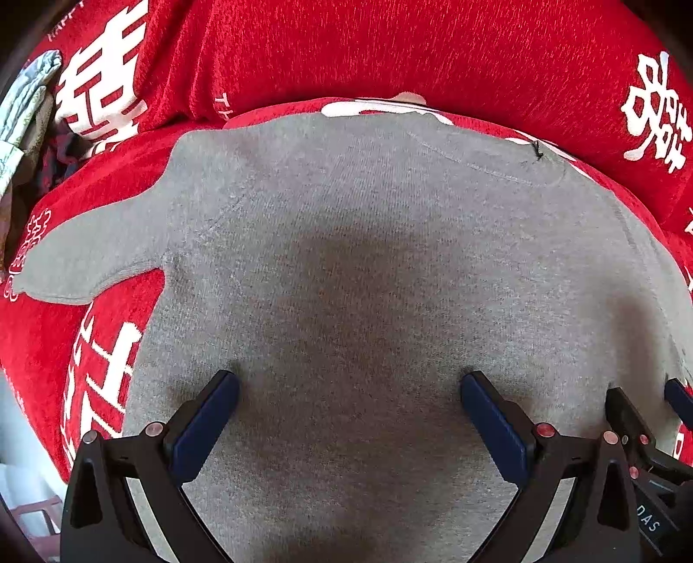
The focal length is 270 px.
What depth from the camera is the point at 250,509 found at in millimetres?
85

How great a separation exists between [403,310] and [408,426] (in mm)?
53

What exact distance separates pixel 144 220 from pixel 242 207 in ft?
0.351

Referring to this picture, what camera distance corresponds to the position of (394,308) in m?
0.124

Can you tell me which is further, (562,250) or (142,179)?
(142,179)

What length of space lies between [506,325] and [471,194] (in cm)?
9.3

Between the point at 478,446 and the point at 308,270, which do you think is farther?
the point at 308,270

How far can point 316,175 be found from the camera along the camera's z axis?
6.49 inches

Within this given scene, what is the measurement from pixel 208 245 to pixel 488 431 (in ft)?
0.546

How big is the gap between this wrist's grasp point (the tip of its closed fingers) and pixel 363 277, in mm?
44

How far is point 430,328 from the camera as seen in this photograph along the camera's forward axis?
119mm

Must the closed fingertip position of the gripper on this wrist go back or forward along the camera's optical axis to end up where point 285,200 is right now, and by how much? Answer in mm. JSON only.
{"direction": "forward", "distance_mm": 23}

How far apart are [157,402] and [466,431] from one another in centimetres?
14.9

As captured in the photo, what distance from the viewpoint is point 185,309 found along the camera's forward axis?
0.405 feet

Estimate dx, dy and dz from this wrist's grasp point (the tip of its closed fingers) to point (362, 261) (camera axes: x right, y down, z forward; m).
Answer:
(0.007, -0.051, 0.004)

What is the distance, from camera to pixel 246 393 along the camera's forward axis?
0.108 m

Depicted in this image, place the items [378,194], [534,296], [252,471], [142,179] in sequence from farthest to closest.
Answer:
[142,179] → [378,194] → [534,296] → [252,471]

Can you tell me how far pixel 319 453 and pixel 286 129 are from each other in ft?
0.779

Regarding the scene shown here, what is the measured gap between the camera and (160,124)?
0.265 meters

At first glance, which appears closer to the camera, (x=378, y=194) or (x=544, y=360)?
(x=544, y=360)

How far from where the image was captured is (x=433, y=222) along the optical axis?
5.75 inches

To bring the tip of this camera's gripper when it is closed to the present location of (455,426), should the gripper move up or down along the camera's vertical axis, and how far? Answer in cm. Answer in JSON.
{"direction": "down", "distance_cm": 2.3}

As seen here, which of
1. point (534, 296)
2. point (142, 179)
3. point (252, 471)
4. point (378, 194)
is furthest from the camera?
point (142, 179)

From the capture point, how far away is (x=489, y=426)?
0.079m

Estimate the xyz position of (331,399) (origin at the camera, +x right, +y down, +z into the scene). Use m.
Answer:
(-0.007, 0.045, 0.107)

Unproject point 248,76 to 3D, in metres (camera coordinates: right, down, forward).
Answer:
(-0.121, -0.261, 0.224)

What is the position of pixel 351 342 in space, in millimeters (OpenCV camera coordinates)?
(1, 21, 117)
